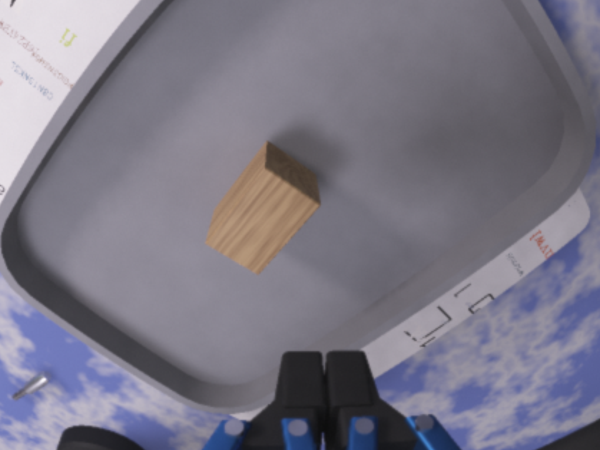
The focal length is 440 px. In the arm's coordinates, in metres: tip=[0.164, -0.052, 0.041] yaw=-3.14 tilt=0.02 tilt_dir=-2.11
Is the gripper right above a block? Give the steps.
Block: at (264, 208)
Spot straight below the gripper: (305, 209)
Gap right in the image ≈ -0.019 m
Gap up in the image ≈ 0.019 m
Image right, in the arm's axes = (cos(yaw), sin(yaw)) = (cos(-3.14), sin(-3.14)) = (-1.000, -0.002)
Image up, in the arm's axes = (-sin(yaw), cos(yaw)) = (0.002, -1.000)
Move = gap right * image right + gap up * image up = -0.019 * (-1.000, -0.002) + 0.019 * (0.002, -1.000) = (0.019, -0.019) m
New position = tip + move = (0.164, -0.052) + (0.019, -0.019) = (0.183, -0.071) m
Distance to move = sqrt(0.019^2 + (-0.019)^2) = 0.027 m
Lined up (within 0.02 m)? 0.027 >= 0.02, so no
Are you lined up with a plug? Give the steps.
Plug: at (33, 384)
Spot straight below the gripper: (305, 209)
Gap right in the image ≈ -0.207 m
Gap up in the image ≈ -0.143 m
Image right, in the arm's axes = (cos(yaw), sin(yaw)) = (cos(-3.14), sin(-3.14)) = (-1.000, -0.002)
Image up, in the arm's axes = (-sin(yaw), cos(yaw)) = (0.002, -1.000)
Move = gap right * image right + gap up * image up = -0.207 * (-1.000, -0.002) + (-0.143) * (0.002, -1.000) = (0.207, 0.143) m
New position = tip + move = (0.164, -0.052) + (0.207, 0.143) = (0.371, 0.091) m
Distance to move = sqrt(0.207^2 + 0.143^2) = 0.252 m
Lined up (within 0.02 m)? 0.252 >= 0.02, so no
